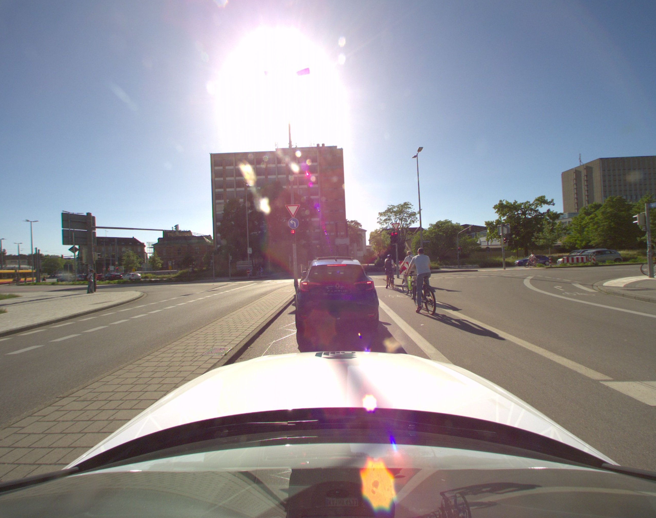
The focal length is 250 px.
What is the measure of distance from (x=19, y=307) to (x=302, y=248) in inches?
1656

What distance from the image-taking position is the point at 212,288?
17.1m

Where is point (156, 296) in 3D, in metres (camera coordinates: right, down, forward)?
(-9.93, 2.12, 14.46)

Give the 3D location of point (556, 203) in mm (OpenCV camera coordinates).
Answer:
(39744, -9550, 42355)

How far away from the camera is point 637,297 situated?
7.98 m

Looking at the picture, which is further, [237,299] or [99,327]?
[237,299]

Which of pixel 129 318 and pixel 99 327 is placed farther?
pixel 129 318

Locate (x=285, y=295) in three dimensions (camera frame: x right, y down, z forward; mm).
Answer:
(-1740, 1450, 10052)

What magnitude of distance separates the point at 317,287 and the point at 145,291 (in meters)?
19.0

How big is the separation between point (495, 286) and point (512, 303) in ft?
14.4

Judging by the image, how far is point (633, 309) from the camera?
650 centimetres

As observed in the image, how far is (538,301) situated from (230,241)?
47.6 metres

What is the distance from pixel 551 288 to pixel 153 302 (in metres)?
17.6

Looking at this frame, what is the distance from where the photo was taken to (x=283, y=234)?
51552mm

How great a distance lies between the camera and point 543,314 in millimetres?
6323

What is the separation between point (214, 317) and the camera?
7.00 meters

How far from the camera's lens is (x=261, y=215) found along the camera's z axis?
4975cm

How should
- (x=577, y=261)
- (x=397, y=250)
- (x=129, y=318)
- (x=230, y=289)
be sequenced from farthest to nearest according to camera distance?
(x=397, y=250), (x=577, y=261), (x=230, y=289), (x=129, y=318)

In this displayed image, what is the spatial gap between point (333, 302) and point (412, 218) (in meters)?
65.1

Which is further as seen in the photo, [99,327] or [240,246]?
[240,246]

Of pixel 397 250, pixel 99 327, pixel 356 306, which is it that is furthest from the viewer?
pixel 397 250

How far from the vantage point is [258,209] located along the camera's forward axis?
172 ft

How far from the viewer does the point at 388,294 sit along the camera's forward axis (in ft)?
33.6
